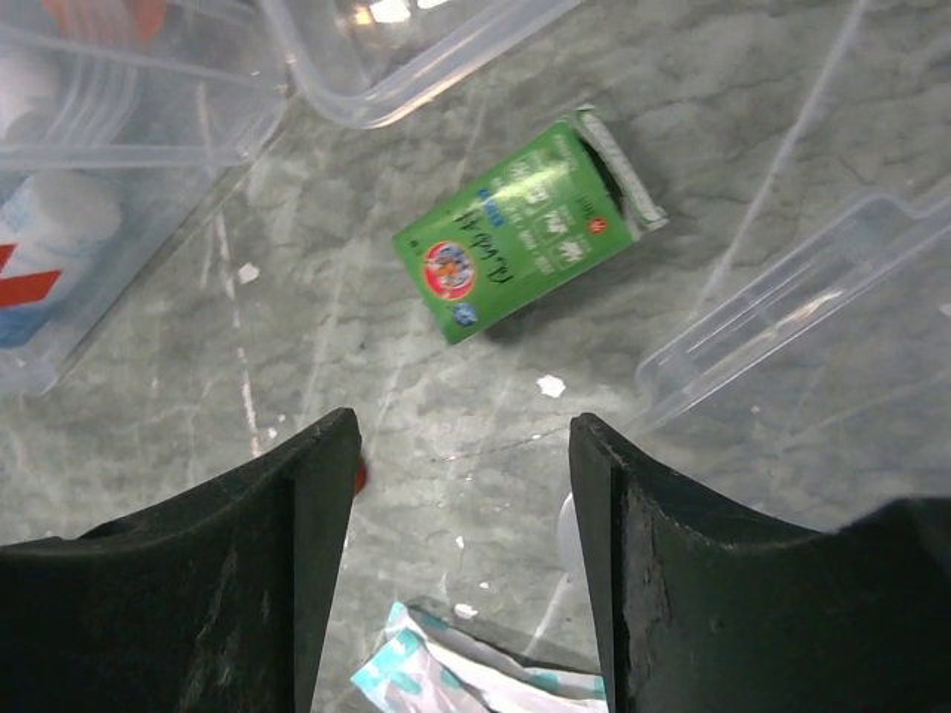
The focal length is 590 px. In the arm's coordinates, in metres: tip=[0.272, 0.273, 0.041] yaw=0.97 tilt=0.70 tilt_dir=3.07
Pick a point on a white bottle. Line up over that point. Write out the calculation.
White bottle: at (61, 219)
Where the gripper would land: (515, 381)
Offset right in the image ≈ -0.144 m
Offset up in the image ≈ 0.046 m
Image right, in the arm's axes = (cos(yaw), sin(yaw)) = (cos(0.97), sin(0.97)) = (0.565, 0.825)
Image up, in the arm's axes = (-sin(yaw), cos(yaw)) = (-0.825, 0.565)
Move = offset right × image right + offset up × image up = -0.144 × (0.565, 0.825) + 0.046 × (-0.825, 0.565) = (-0.119, -0.093) m
Target = tip + move = (0.272, 0.273) + (-0.119, -0.093) = (0.153, 0.180) m
Distance to move = √((-0.119)² + (-0.093)²) = 0.151 m
Already lined up (within 0.02 m)? 0.151 ≥ 0.02, so no
